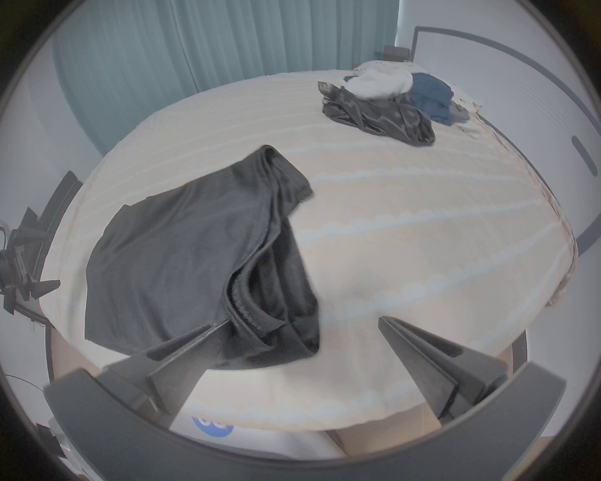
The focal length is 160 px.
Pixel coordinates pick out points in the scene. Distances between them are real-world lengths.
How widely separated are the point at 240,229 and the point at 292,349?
109 millimetres

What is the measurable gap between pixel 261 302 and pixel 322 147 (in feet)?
0.751

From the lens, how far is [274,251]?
0.459ft

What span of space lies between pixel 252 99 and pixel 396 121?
1.511ft

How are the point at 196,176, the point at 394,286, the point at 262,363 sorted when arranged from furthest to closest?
the point at 196,176, the point at 394,286, the point at 262,363

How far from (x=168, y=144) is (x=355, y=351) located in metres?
0.564

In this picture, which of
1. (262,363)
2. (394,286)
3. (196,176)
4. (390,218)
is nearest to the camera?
(262,363)

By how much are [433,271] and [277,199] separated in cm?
17.0

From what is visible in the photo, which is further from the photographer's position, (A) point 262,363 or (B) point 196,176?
(B) point 196,176

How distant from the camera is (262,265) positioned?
0.428 ft

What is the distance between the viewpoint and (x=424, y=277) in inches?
4.94

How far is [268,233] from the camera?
143mm

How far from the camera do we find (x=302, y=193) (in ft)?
0.559

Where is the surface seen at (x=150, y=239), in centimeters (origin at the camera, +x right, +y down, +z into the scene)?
(-17.4, -0.2, 14.7)

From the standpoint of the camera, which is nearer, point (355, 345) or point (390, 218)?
point (355, 345)

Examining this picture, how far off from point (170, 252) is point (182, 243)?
0.017 metres

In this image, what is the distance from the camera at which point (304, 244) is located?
0.152 metres

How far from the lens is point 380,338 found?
0.351 feet

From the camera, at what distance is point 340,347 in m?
0.107

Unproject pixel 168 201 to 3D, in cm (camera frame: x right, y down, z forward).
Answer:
(-16.0, -4.8, 16.1)

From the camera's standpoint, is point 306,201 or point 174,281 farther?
point 306,201

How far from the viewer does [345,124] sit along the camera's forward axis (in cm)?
26.8

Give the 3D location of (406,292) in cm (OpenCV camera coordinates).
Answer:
(9.2, 4.4, 12.2)
